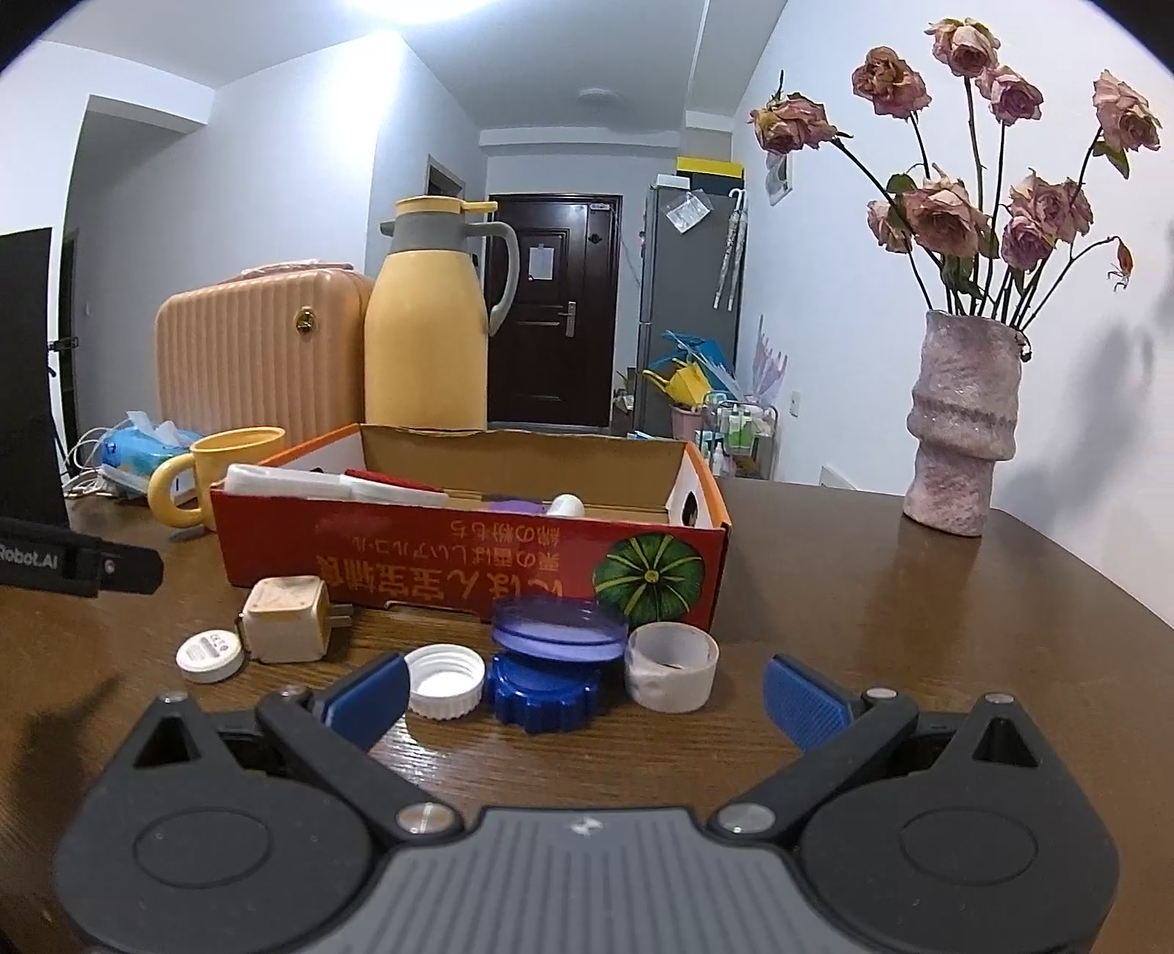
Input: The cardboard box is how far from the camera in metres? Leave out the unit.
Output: 0.283
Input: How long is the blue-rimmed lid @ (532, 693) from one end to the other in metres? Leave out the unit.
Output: 0.052
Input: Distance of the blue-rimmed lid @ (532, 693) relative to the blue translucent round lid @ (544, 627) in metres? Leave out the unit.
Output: 0.036
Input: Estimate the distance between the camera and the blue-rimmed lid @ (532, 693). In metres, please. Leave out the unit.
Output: 0.230
